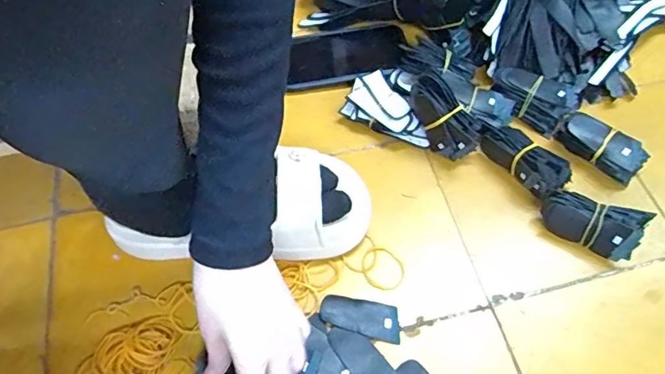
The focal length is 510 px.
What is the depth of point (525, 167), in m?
0.50
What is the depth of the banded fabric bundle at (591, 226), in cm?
47.8
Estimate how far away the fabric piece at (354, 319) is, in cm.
46.6
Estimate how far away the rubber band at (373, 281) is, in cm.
49.2
